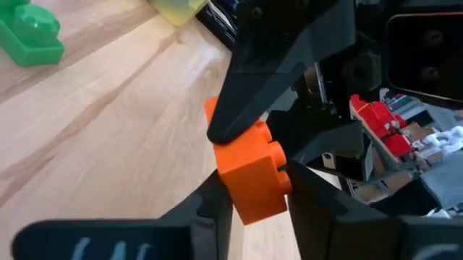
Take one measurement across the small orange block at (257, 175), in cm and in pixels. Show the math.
Physical size ≈ 3.4 cm
Edge pixels: (238, 138), (276, 213)
Size in pixels = sqrt((276 - 238)^2 + (213 - 138)^2) = 84 px
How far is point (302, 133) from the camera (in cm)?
13.3
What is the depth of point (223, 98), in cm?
9.7
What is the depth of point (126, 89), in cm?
24.4
